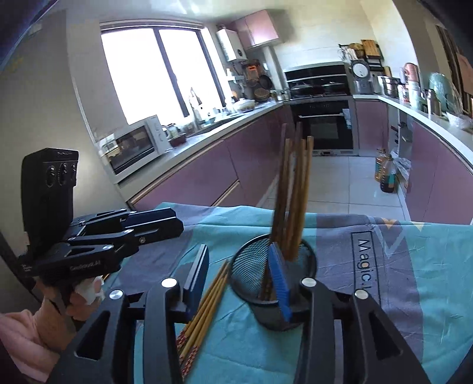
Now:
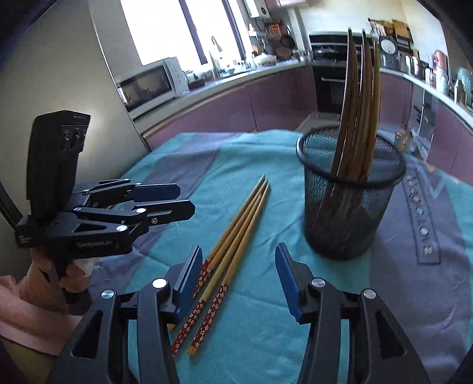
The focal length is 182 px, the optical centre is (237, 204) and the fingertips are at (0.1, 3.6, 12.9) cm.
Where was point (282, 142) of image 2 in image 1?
[245, 222]
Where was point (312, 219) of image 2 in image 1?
[257, 299]
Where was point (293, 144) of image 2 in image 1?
[254, 223]
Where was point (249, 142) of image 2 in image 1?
[218, 223]
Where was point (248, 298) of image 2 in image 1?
[212, 356]
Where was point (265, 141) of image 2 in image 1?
[232, 221]
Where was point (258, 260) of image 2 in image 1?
[219, 330]
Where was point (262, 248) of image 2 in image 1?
[222, 321]
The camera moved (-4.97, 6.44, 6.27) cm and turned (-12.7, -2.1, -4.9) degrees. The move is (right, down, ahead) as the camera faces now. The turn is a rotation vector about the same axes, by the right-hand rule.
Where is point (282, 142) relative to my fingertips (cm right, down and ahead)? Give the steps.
In image 1: (245, 222)
Lens distortion: too large to triangulate
Depth ≈ 30.4 cm
Right of the camera ≈ 8.0 cm
Down from the camera ≈ -11.1 cm
Offset = (right, down, depth) − fingertips = (8.0, -11.1, 30.4) − (0.1, 3.6, 12.9) = (7.9, -14.7, 17.5) cm
Would closing now pinch that exact spot? no
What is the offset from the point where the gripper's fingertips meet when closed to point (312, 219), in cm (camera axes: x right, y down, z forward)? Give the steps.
In image 1: (257, 299)
Lens distortion: too large to triangulate
Depth ≈ 14.7 cm
Right of the camera ≈ 6.5 cm
Down from the camera ≈ 1.3 cm
Offset = (right, down, depth) − fingertips = (6.5, 1.3, 14.7) − (0.1, 3.6, 12.9) = (6.4, -2.3, 1.8) cm
Would closing now pinch that exact spot? no
